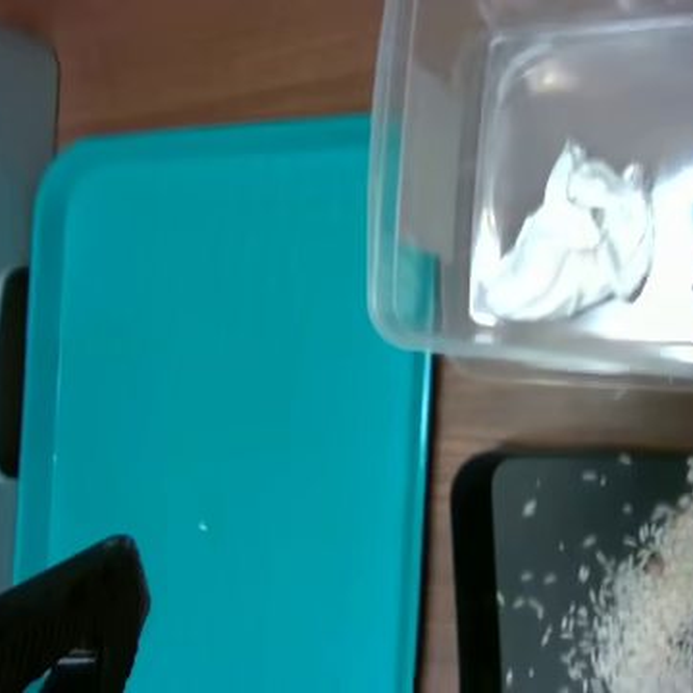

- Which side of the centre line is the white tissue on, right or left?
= right
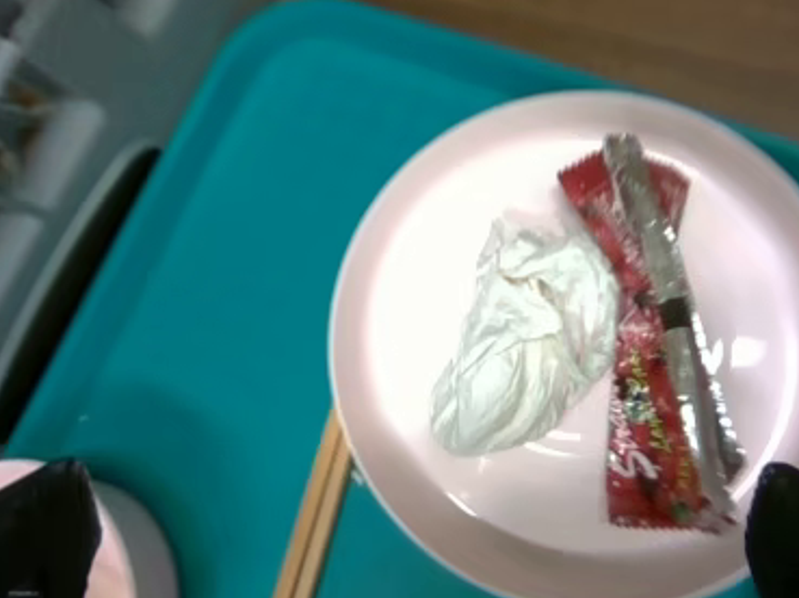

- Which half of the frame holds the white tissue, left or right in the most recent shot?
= right
